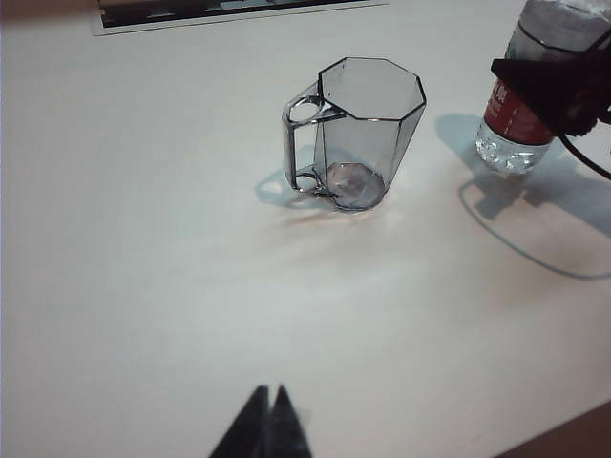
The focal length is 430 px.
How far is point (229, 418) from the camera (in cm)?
26.7
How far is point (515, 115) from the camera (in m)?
0.370
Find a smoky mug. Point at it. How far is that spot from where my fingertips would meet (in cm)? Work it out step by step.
Where the fingertips would meet: at (271, 403), depth ≈ 9.5 cm
Smoky mug: at (368, 134), depth ≈ 30.8 cm
Forward = object depth - fingertip depth = 30.8 - 9.5 = 21.3 cm
Right of the fingertips ≈ 4.8 cm
Down from the fingertips ≈ -10.6 cm
Total distance = √(forward² + right² + down²) = √(21.3² + 4.8² + (-10.6)²) = 24.3 cm
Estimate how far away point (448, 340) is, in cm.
31.1
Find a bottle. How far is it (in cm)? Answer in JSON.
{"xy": [511, 114], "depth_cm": 37.3}
